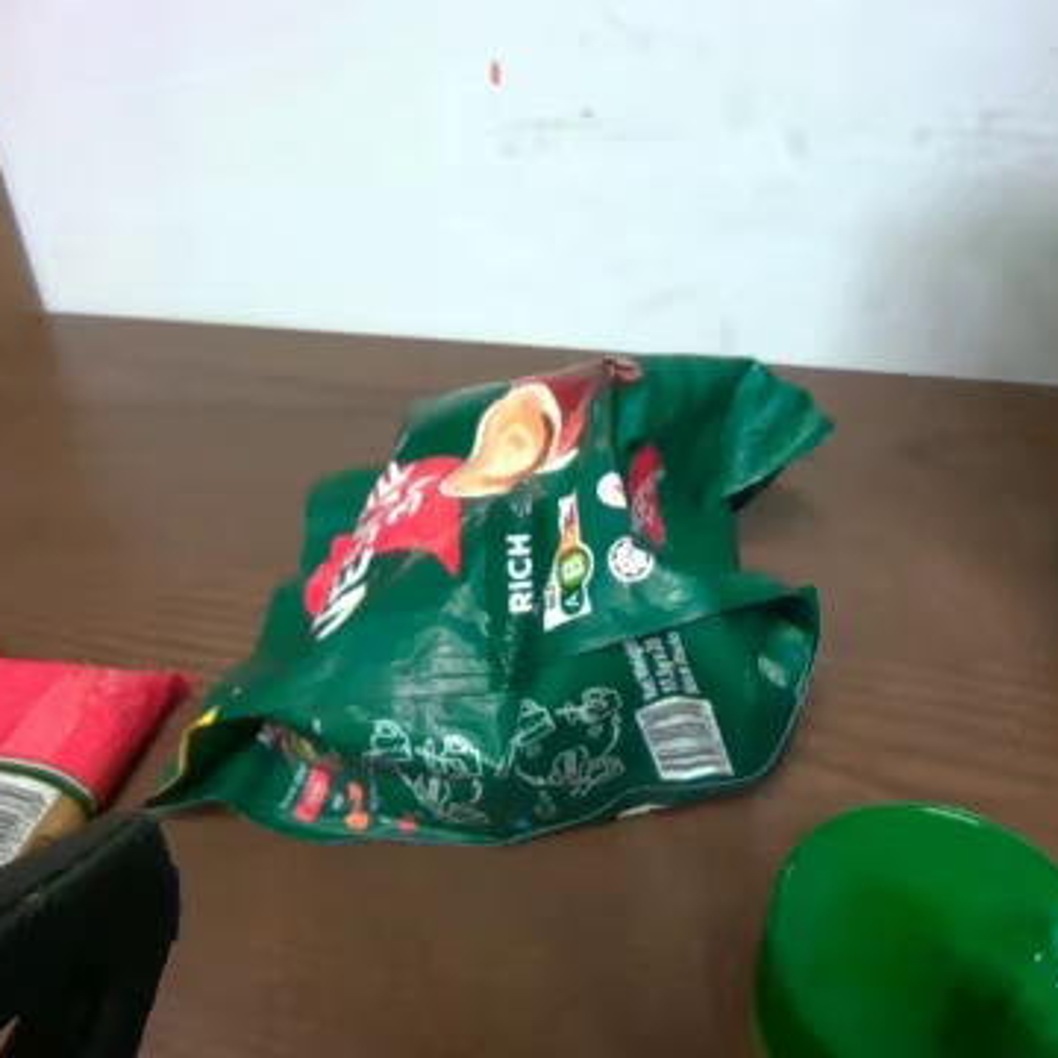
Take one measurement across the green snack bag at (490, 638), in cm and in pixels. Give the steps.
Real span ≈ 16.2 cm
Opposite edges: (490, 386), (490, 841)
Apparent span = 841 - 386 = 455 px
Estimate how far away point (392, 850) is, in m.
0.30
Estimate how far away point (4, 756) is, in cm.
29.2
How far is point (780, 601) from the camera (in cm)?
29.8
